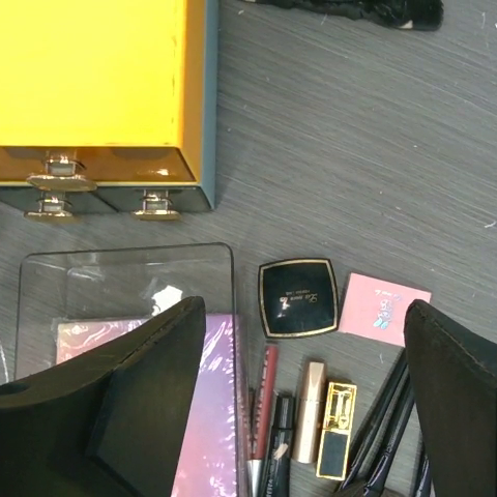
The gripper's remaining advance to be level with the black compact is 14.4 centimeters.
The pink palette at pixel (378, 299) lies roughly 24.7 centimeters from the fingertips.
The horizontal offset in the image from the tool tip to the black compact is 0.9 centimeters left.
